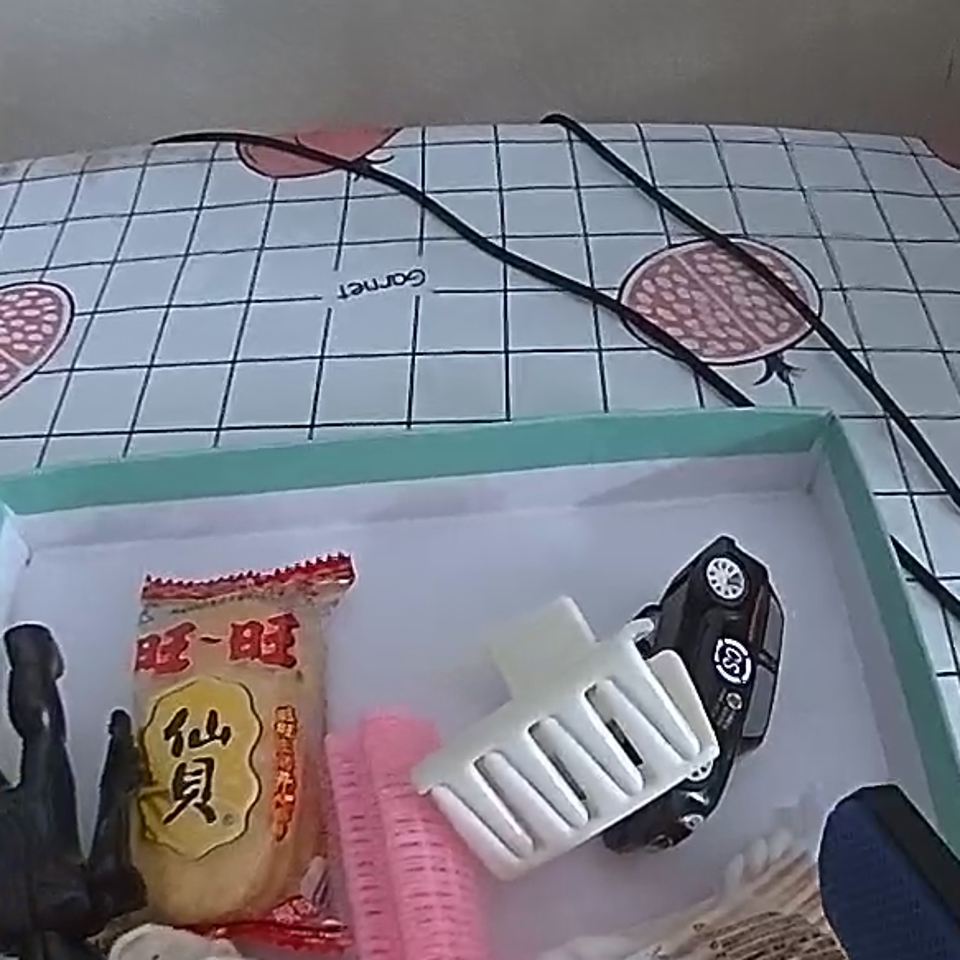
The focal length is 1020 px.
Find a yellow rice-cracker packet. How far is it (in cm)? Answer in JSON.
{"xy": [236, 745], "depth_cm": 20.9}
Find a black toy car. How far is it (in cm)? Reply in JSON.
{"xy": [712, 674], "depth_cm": 20.4}
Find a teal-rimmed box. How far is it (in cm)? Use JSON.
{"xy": [868, 549], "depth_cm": 22.9}
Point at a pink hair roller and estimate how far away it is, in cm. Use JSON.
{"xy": [414, 911], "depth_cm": 18.0}
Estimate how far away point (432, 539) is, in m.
0.27
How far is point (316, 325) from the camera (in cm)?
33.3
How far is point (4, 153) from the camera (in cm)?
50.7
